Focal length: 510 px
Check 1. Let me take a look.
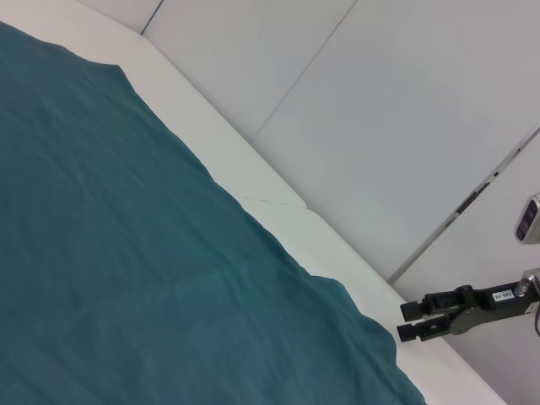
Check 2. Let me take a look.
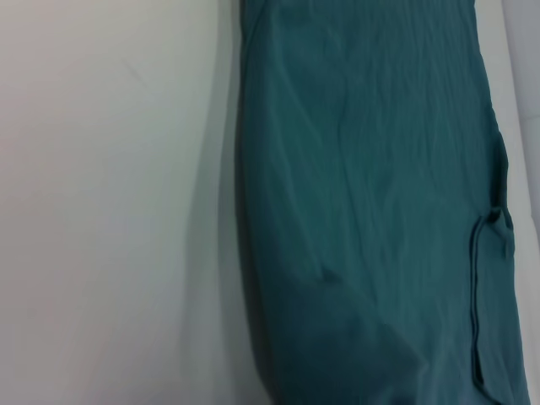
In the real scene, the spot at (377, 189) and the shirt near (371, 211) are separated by 0.8 inches, point to point.
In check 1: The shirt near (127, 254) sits 16.0 inches from the camera.
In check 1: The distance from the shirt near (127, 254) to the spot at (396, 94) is 24.0 inches.
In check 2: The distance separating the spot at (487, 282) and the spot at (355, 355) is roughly 12.6 inches.
